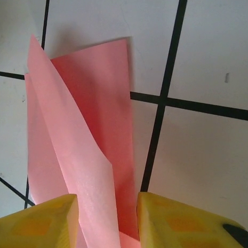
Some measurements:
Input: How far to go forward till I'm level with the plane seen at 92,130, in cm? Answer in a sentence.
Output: Counting only the direction the gripper points, the plane seen at 92,130 is ahead of the jaw tips by 4.4 cm.
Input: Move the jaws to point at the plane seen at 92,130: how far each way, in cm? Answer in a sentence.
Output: In the wrist camera view, aligning the jaws with the plane seen at 92,130 takes a move of 0.8 cm to the left and 1.4 cm up.
